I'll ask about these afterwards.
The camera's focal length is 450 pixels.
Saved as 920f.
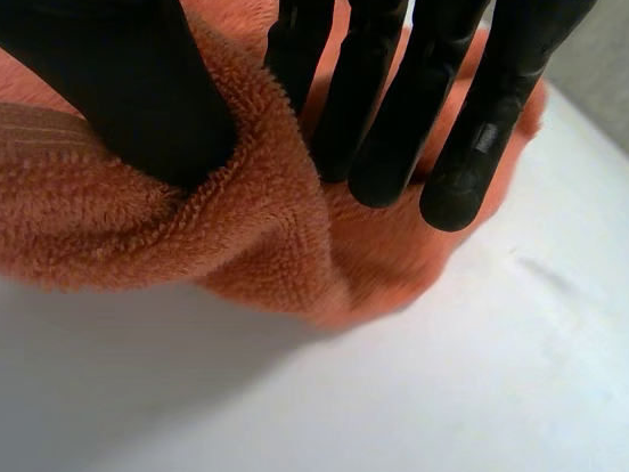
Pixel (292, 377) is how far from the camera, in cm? 12.9 centimetres.
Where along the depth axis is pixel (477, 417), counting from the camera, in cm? The camera is 15.8 centimetres from pixel (477, 417).
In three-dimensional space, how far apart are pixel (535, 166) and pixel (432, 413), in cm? Roughly 27.3 centimetres.
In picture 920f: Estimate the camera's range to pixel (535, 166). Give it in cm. Somewhere near 35.5 centimetres.
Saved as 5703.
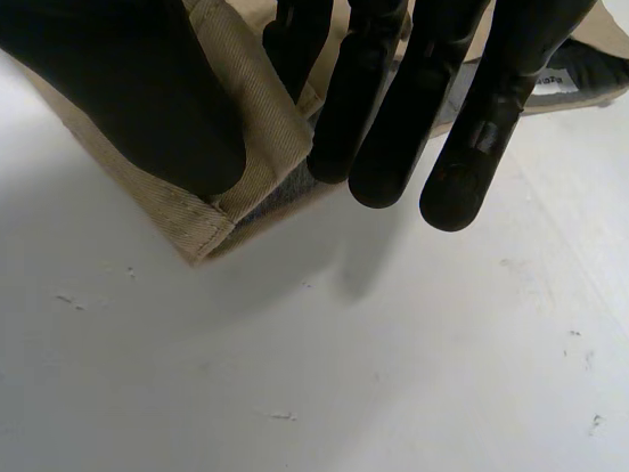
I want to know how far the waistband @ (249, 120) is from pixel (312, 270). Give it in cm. It's about 5.4 centimetres.
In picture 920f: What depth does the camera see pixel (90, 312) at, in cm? The depth is 11.6 centimetres.
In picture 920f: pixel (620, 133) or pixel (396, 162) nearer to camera Looks like pixel (396, 162).
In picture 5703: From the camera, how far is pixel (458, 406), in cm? Around 15.2 centimetres.
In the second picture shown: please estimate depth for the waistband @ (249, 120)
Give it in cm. 11.3 centimetres.
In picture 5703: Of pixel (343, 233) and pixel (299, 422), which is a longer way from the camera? My answer is pixel (343, 233).
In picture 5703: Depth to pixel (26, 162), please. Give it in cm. It's roughly 11.7 centimetres from the lens.
